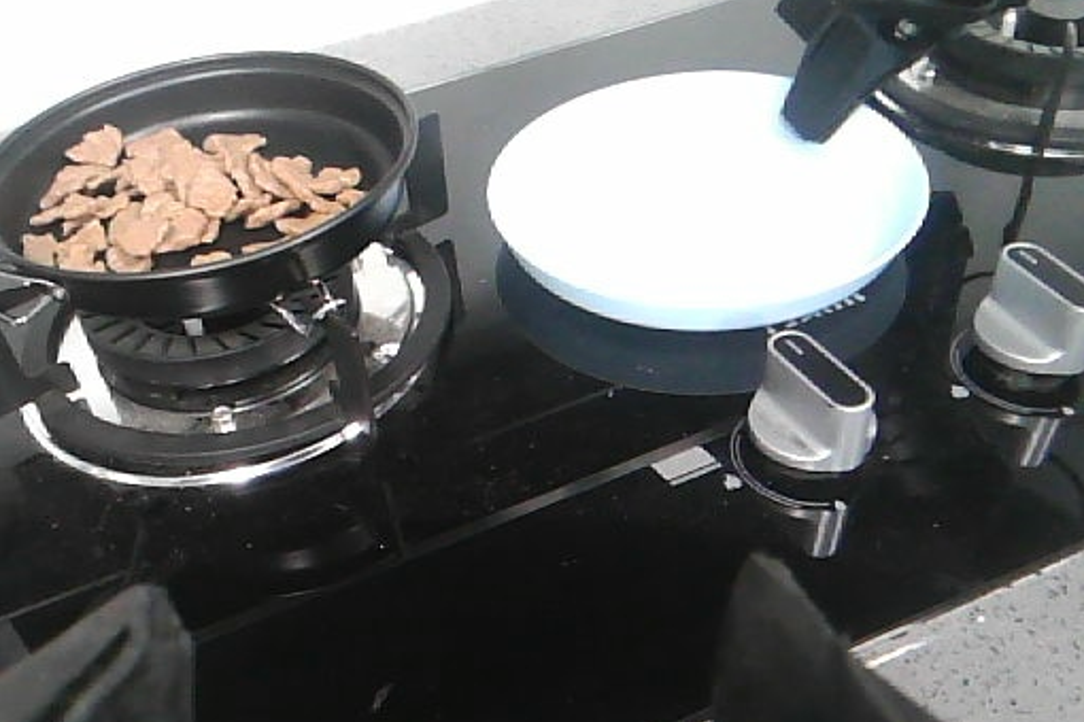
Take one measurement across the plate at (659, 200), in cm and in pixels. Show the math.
True span ≈ 18.0 cm
Edge pixels: (489, 200), (927, 200)
Span in pixels = 927 - 489 = 438 px
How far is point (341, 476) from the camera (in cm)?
37.9
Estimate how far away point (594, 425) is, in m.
0.385
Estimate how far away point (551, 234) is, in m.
0.456
